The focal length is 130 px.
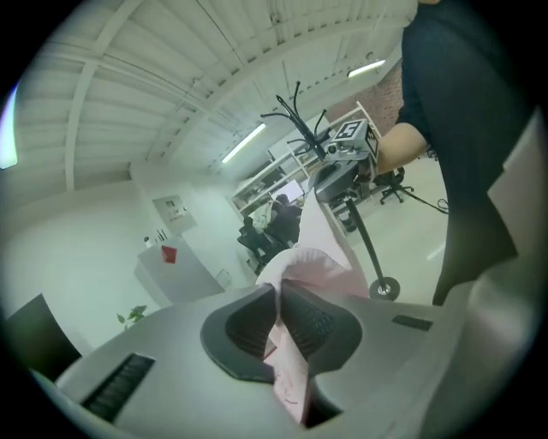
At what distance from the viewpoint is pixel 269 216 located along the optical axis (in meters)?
1.300

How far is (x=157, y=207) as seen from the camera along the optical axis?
129.7cm

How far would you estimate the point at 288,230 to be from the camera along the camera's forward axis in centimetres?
151.9

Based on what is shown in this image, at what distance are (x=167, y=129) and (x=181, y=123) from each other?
0.207 meters

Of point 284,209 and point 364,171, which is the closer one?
point 364,171

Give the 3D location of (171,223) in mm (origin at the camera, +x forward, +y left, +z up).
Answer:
(1397, 1326, -65)

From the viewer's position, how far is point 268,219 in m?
1.293

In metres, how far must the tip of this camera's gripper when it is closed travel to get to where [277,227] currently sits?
1.405

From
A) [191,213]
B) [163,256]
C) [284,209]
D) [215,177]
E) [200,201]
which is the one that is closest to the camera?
[163,256]

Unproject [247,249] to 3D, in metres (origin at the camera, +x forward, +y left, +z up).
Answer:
(2.672, 0.578, -0.675)

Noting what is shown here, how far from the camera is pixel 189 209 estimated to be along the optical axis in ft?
5.831

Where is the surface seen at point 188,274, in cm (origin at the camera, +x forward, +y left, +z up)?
(101.1, 79.9, -52.5)

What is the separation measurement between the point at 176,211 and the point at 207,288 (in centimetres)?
114.3

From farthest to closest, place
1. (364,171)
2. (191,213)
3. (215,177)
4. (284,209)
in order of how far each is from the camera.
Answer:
(215,177) → (191,213) → (284,209) → (364,171)

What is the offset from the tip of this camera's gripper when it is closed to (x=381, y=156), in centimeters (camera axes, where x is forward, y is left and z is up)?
(10.3, -21.8, 18.5)

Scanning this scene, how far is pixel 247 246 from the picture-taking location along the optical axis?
2.186m

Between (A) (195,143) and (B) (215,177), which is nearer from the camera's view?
(A) (195,143)

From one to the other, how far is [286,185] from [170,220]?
2.008 m

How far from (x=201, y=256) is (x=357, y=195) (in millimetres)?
1849

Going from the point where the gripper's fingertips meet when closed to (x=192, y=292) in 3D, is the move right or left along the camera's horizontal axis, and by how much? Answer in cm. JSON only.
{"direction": "left", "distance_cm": 74.5}

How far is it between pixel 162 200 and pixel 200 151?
1.359m

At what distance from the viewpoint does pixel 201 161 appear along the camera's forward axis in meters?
2.540

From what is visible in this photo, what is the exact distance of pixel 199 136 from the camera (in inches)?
72.10

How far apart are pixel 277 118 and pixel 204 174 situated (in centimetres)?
221.9

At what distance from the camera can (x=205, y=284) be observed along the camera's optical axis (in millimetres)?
1107

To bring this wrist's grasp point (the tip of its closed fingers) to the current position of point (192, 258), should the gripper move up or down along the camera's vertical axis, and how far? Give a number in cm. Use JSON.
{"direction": "down", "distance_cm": 35.0}

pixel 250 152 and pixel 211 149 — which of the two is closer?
pixel 211 149
